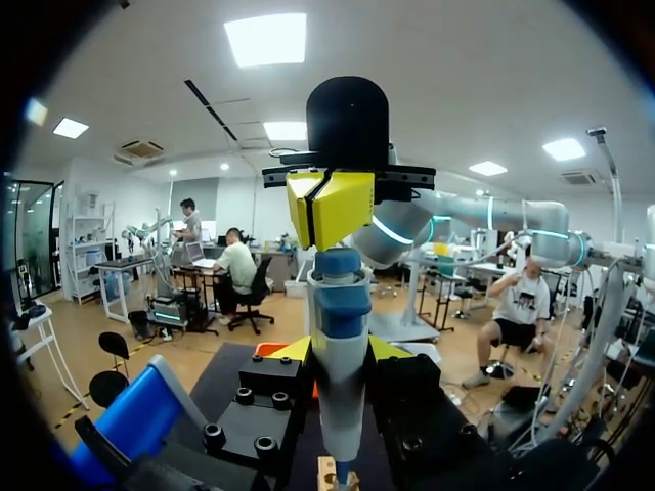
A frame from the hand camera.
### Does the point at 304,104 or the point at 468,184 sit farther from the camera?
point at 468,184

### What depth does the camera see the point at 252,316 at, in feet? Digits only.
7.9

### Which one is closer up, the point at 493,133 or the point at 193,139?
point at 493,133

